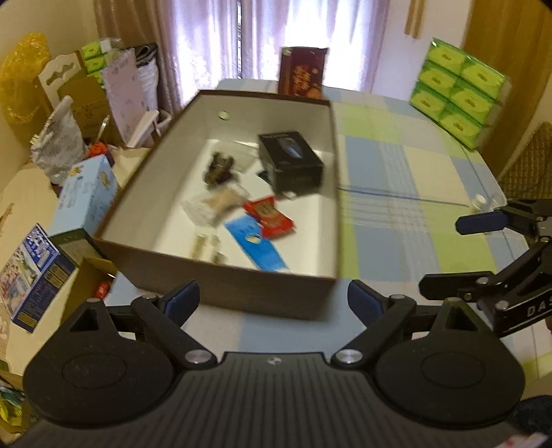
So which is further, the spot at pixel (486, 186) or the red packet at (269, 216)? spot at pixel (486, 186)
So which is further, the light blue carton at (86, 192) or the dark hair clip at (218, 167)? light blue carton
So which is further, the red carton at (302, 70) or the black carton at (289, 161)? red carton
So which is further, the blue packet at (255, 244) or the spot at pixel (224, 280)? blue packet at (255, 244)
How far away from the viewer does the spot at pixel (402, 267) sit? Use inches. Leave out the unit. 13.8
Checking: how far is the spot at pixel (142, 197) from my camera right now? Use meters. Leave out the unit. 0.310
